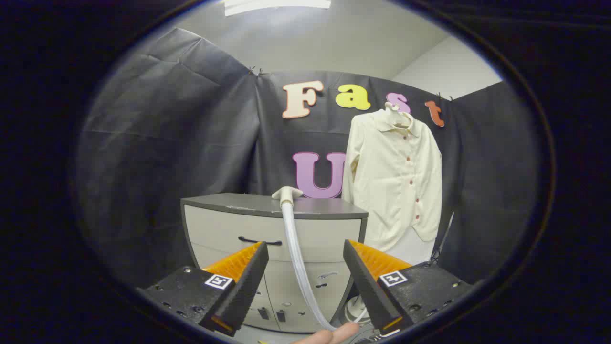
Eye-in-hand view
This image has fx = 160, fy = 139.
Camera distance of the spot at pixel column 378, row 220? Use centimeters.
47.1 centimeters.
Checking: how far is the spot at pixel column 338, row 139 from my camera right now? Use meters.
0.853 meters.
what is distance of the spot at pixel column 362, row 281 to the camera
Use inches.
3.1 inches.
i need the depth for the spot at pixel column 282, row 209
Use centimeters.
35.2 centimeters.
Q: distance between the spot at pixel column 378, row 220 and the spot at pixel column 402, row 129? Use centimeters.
40.7 centimeters.
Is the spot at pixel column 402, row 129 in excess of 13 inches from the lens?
Yes.
